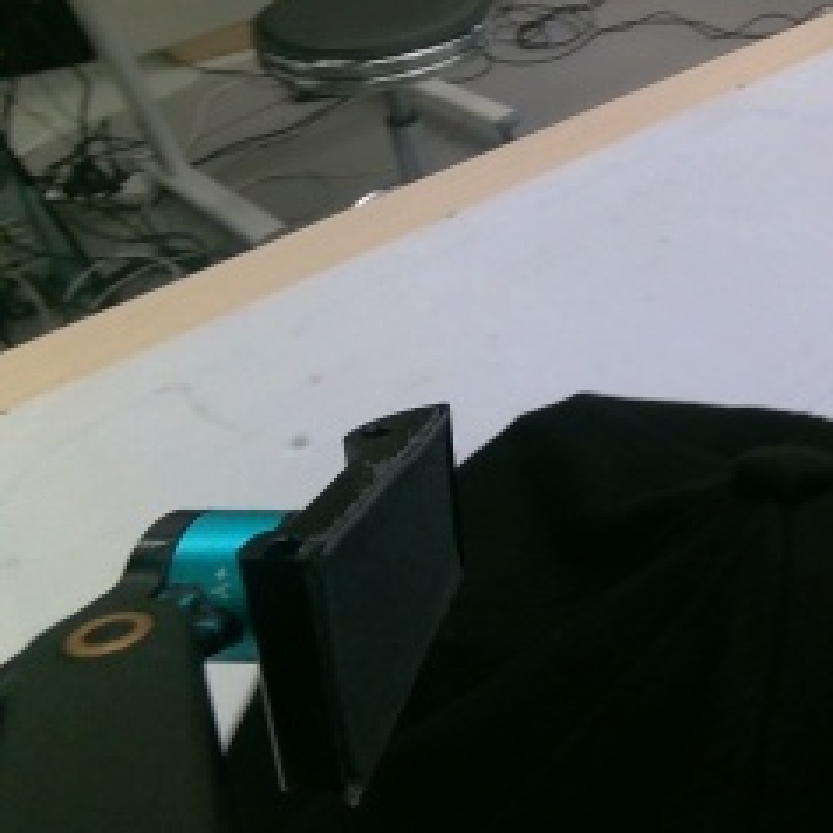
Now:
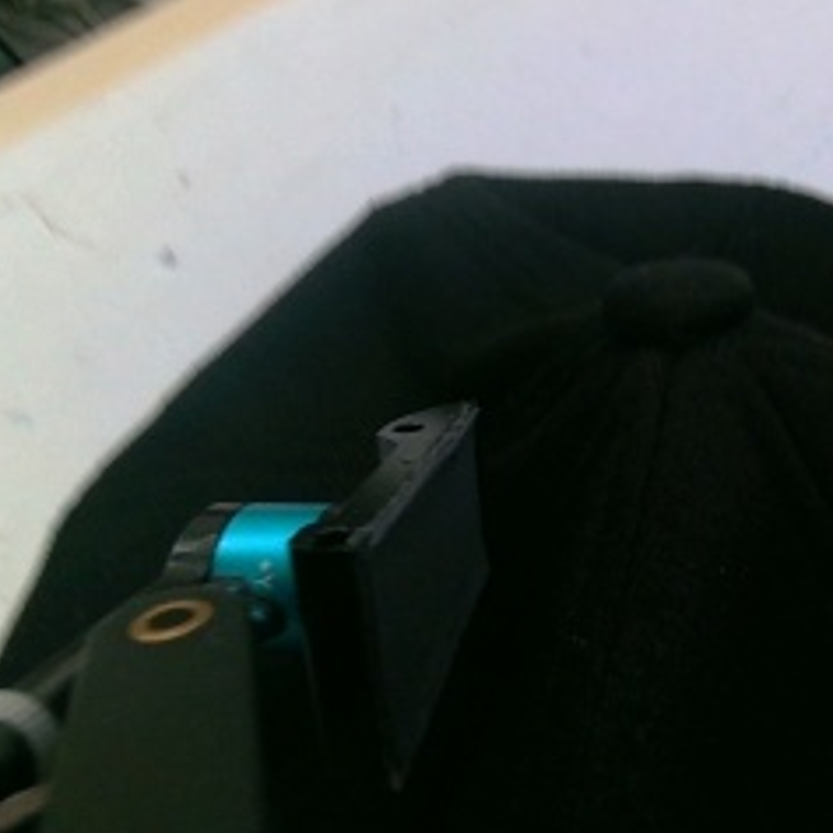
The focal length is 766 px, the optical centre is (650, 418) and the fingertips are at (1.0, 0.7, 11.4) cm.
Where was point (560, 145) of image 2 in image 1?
[630, 373]
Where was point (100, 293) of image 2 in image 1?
[237, 468]
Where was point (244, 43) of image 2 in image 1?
[369, 276]
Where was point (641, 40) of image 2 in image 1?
[693, 295]
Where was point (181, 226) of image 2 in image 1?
[309, 417]
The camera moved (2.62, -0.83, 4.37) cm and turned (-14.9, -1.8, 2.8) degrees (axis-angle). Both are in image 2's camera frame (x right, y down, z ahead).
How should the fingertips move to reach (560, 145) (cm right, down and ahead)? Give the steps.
Match in image 1: (630, 373)
Lens distortion: small
Without the rotation = (630, 373) rotated by (14.9, 1.8, -2.8) degrees = (646, 166)
Shift in x = 646 - 560 = 86 px
Pixels from centre = 646 - 650 = -4 px
Depth = (focal length * move right - pixels from centre * move ahead) / shift = (766 * 2.62 - (-4) * 4.37) / 86 = (2006.92 - (-17.48)) / 86 = 2024.4 / 86 = 23.5 cm
Right of the camera = (x - centre x) * depth / focal length = (560 - 650) * 23.5 / 766 = -2.8 cm
Down from the camera = (y - centre y) * depth / focal length = (145 - 418) * 23.5 / 766 = -8.4 cm
From the fingertips = (right, down, depth) - fingertips = (-2.8, -8.4, 23.5) - (1.0, 0.7, 11.4) = (-3.8, -9.1, 12.1) cm
Between the fingers? no
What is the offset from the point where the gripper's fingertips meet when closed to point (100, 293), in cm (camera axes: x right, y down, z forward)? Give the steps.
Match in image 1: (237, 468)
Lens distortion: small
Without the rotation = (237, 468) rotated by (14.9, 1.8, -2.8) degrees = (260, 287)
Shift in x = 260 - 100 = 160 px
Pixels from centre = 260 - 650 = -390 px
Depth = (focal length * move right - pixels from centre * move ahead) / shift = (766 * 2.62 - (-390) * 4.37) / 160 = (2006.92 - (-1704.3)) / 160 = 3711.22 / 160 = 23.2 cm
Right of the camera ≈ -16.9 cm
Down from the camera ≈ -3.8 cm
From the fingertips = (right, down, depth) - fingertips = (-16.9, -3.8, 23.2) - (1.0, 0.7, 11.4) = (-17.9, -4.5, 11.8) cm
Between the fingers? no
